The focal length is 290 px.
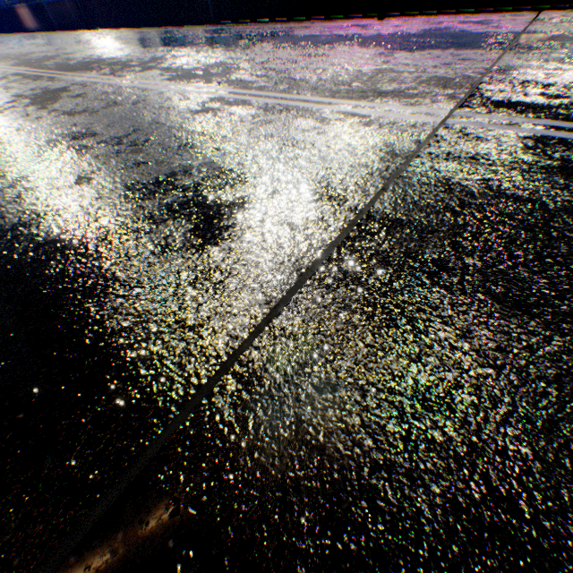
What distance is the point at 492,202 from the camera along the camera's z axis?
6.63ft

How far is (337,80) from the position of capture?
4480mm

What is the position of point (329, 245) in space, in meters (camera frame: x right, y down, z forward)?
(0.30, -0.28, 1.98)

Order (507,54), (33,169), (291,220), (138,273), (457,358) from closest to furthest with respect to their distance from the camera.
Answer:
(457,358) → (138,273) → (291,220) → (33,169) → (507,54)

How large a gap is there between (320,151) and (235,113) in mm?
1810

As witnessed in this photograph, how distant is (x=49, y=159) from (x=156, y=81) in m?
3.41

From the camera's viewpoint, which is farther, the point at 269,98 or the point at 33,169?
the point at 269,98

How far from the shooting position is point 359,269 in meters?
1.72

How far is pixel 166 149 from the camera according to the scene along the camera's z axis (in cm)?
330

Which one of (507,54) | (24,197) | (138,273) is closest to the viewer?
(138,273)

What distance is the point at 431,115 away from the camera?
3.17 meters

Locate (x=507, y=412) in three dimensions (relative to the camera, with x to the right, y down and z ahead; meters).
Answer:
(0.87, 0.49, 1.13)

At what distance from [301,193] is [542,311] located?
1723mm

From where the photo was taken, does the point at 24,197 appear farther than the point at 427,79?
No

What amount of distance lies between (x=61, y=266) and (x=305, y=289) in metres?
1.76

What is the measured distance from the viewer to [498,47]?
484 centimetres

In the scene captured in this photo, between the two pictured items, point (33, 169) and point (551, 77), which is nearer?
point (33, 169)

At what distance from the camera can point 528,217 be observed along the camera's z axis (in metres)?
1.88

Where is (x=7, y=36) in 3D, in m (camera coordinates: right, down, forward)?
(-19.89, -17.85, 20.44)

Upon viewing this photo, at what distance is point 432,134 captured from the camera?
9.80 ft

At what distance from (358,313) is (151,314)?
1.16 m

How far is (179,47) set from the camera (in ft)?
28.0

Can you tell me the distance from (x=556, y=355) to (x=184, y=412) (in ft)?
5.49
